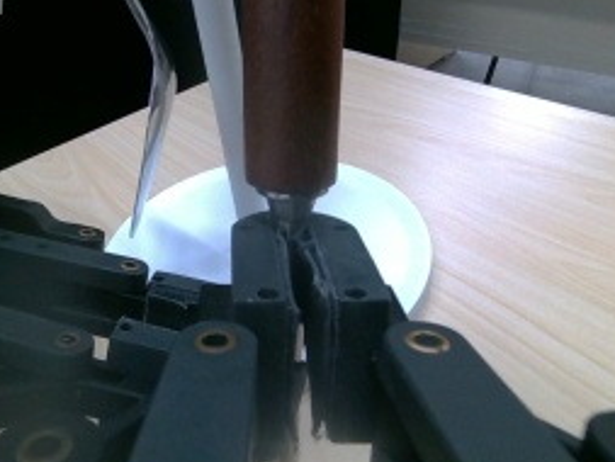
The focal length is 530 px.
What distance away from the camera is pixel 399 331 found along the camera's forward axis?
7.6cm

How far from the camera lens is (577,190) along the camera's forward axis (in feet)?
1.206

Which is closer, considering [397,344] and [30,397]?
[397,344]

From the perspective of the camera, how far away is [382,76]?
538mm

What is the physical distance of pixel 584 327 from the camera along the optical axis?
0.922 feet

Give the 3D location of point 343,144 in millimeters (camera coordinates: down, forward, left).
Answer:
(-71, 442, -29)

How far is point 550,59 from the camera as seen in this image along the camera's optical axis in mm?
1402

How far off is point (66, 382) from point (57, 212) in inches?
13.35

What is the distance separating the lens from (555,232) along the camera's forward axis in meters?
0.338

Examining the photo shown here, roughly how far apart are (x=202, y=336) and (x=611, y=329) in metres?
0.270

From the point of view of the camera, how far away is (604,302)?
0.959 feet

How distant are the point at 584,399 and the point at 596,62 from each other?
130.7 cm

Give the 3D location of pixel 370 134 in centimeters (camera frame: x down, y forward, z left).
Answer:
(-8.0, 44.9, -5.1)

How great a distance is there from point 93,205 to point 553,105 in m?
0.384

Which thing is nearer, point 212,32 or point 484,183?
point 212,32

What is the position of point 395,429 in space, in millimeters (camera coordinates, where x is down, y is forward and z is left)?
(27, 75, -12)

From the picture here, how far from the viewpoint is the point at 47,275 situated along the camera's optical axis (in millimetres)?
136

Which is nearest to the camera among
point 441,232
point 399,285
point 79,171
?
point 399,285

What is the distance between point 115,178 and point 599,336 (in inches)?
14.05

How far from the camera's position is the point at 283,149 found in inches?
3.64

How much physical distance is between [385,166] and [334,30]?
1.052ft

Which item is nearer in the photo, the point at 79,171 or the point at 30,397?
the point at 30,397

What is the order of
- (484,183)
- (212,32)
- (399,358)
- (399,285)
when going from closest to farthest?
(399,358), (212,32), (399,285), (484,183)
